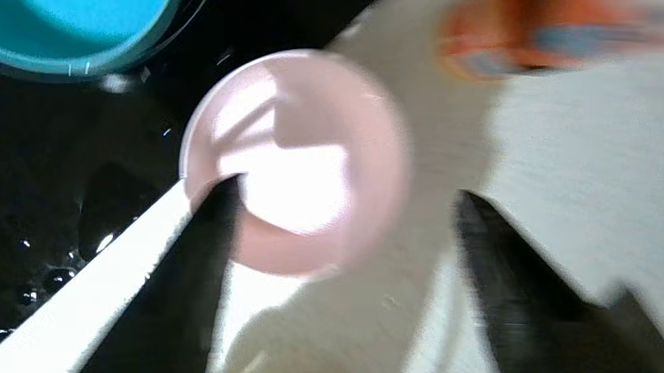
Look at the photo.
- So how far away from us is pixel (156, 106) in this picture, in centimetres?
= 27.5
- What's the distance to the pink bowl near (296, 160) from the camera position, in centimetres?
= 29.5
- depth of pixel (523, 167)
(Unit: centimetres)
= 34.4
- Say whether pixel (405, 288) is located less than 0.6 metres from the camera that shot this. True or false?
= True
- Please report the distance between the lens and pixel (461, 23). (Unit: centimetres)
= 27.4
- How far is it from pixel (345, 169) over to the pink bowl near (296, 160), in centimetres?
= 3.4
